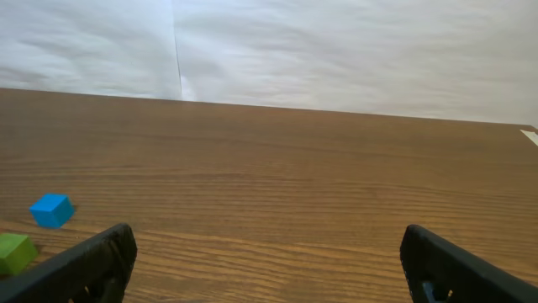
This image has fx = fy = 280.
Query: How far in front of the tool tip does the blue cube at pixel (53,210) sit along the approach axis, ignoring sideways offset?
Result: 15.9 cm from the fingertips.
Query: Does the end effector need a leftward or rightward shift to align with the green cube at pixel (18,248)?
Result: I'd say left.
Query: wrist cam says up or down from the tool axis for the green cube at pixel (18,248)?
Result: Down.
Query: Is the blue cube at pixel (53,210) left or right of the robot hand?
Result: For the blue cube at pixel (53,210), it's left.
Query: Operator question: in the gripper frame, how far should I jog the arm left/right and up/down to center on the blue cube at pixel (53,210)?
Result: Move 24.1 cm left and 12.5 cm down.
